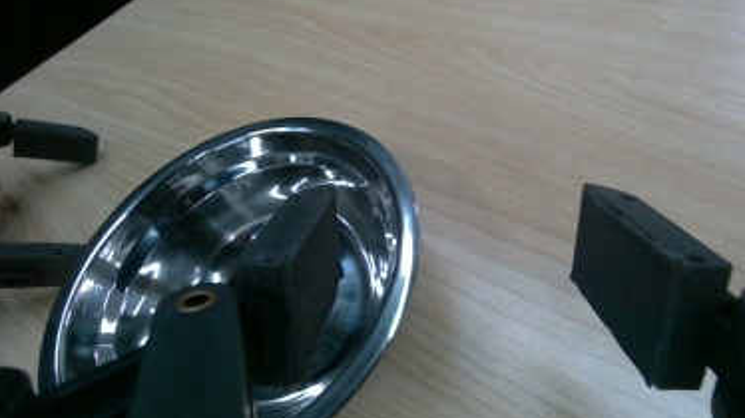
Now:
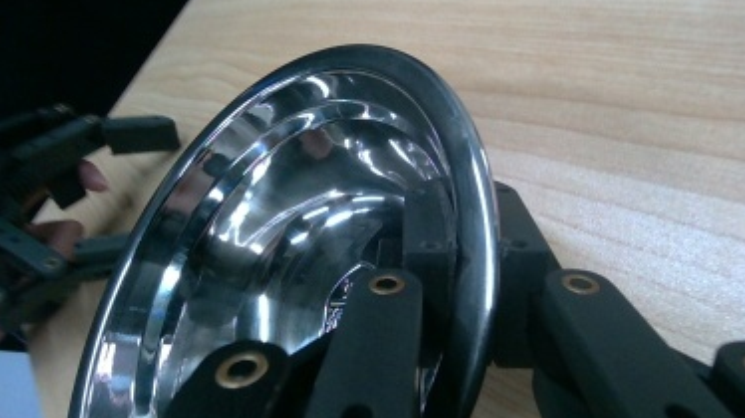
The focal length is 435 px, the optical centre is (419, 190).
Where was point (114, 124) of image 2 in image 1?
[26, 126]
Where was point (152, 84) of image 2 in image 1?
[56, 85]
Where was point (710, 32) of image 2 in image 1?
[564, 180]
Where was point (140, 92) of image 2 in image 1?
[37, 89]
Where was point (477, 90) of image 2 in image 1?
hidden
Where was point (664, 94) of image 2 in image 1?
[533, 214]
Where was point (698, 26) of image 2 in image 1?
[558, 174]
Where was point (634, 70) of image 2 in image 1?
[517, 193]
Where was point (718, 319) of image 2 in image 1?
[547, 366]
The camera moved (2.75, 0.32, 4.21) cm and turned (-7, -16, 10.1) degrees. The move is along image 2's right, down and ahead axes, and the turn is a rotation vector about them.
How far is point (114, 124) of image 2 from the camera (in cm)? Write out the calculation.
Same point in image 1: (26, 126)
Lens distortion: small
Without the rotation = (26, 126) rotated by (7, 16, -10.1) degrees = (194, 137)
Shift in x = 194 - 114 = 80 px
Pixels from centre = 194 - 419 = -225 px
Depth = (focal length · move right - pixels from centre · move ahead) / shift = (435 · 2.75 - (-225) · 4.21) / 80 = (1196.25 - (-947.25)) / 80 = 2143.5 / 80 = 26.8 cm
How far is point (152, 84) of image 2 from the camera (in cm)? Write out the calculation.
Same point in image 1: (56, 85)
Lens distortion: small
Without the rotation = (56, 85) rotated by (7, 16, -10.1) degrees = (206, 97)
Shift in x = 206 - 152 = 54 px
Pixels from centre = 206 - 419 = -213 px
Depth = (focal length · move right - pixels from centre · move ahead) / shift = (435 · 2.75 - (-213) · 4.21) / 54 = (1196.25 - (-896.73)) / 54 = 2092.98 / 54 = 38.8 cm
